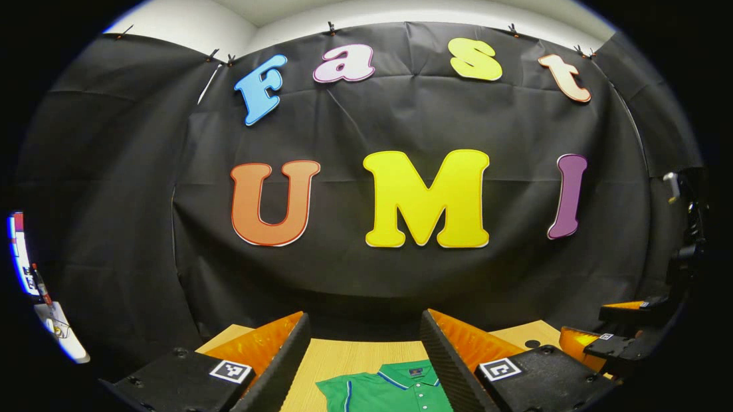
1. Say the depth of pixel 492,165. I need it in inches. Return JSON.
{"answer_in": 19.8}
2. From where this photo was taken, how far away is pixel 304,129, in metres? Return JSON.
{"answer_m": 0.573}
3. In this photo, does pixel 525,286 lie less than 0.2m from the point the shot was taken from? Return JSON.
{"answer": false}
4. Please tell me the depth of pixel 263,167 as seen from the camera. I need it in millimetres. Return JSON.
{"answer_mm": 571}
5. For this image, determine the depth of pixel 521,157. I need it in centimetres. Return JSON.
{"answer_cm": 48.5}
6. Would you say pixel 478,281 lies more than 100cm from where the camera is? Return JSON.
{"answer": false}
